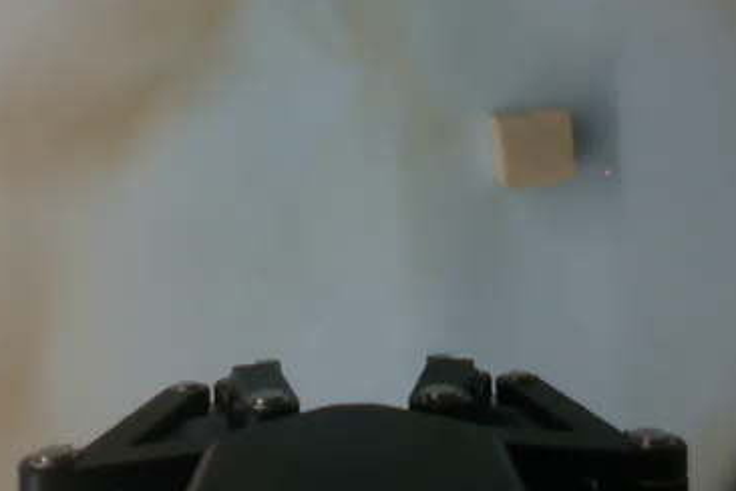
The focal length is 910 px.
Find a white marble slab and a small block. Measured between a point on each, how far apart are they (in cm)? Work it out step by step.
White marble slab: at (151, 23), depth ≈ 40.8 cm
Small block: at (535, 131), depth ≈ 38.5 cm
Difference in the image plane ≈ 17.5 cm
Depth difference = 40.8 − 38.5 = 2.3 cm
Straight-line distance = √(difference in the image plane² + depth difference²) = √(17.5² + 2.3²) = 17.7 cm
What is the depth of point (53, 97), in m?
0.41
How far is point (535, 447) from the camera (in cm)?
12.2
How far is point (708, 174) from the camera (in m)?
0.42
